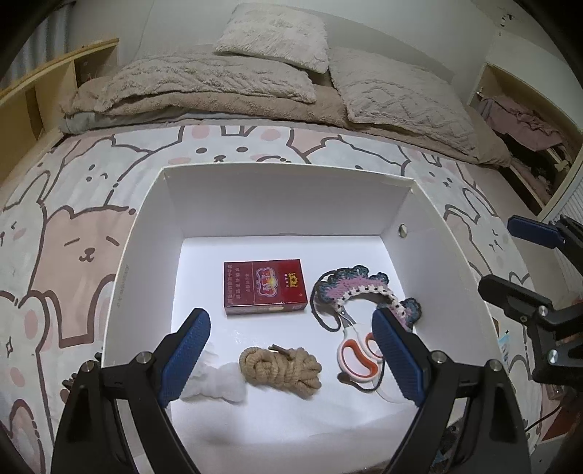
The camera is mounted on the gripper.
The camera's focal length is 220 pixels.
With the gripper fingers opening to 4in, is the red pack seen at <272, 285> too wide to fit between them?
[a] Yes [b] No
b
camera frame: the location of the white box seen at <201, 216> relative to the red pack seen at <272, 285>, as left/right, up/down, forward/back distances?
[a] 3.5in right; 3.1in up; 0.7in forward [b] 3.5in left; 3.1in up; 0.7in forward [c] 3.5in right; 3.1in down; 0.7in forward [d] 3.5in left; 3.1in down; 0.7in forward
b
